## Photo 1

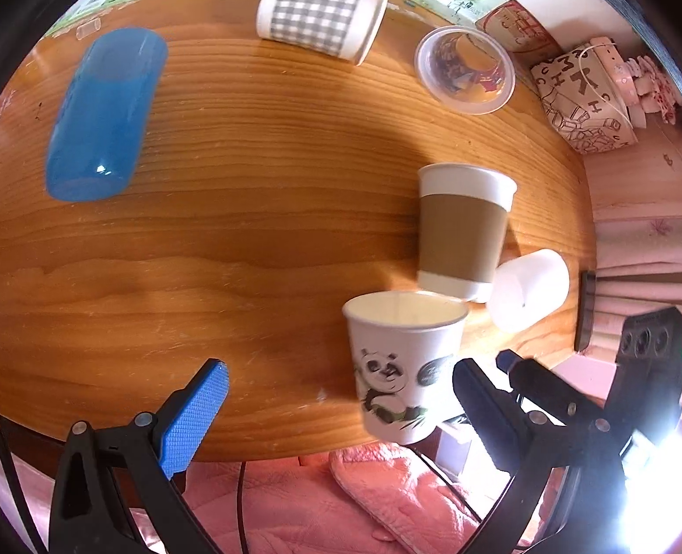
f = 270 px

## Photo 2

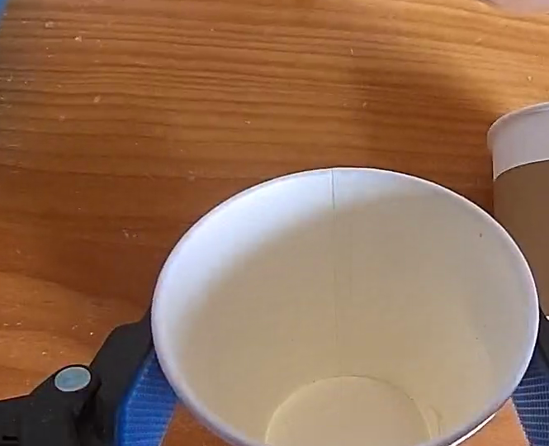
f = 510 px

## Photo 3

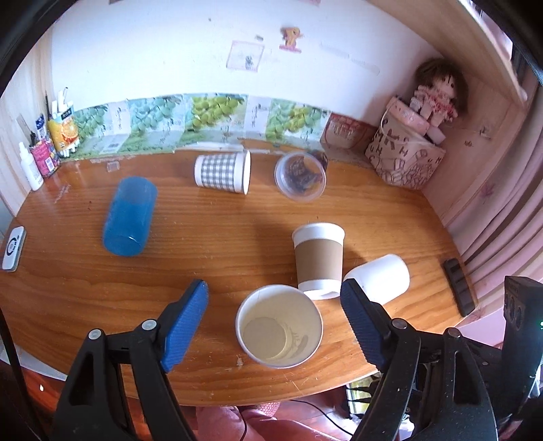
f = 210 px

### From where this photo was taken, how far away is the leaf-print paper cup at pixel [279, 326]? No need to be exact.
23 cm.

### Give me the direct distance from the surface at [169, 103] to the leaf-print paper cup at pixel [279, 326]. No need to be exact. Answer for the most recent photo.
51 cm.

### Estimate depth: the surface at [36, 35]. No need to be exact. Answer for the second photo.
19 cm.

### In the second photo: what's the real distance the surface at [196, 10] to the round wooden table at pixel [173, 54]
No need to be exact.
3 cm.

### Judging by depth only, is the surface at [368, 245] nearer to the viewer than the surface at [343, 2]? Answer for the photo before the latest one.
Yes.

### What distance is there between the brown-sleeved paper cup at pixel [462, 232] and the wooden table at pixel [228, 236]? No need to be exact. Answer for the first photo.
14 cm.

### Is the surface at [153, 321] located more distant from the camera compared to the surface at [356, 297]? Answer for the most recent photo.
No.

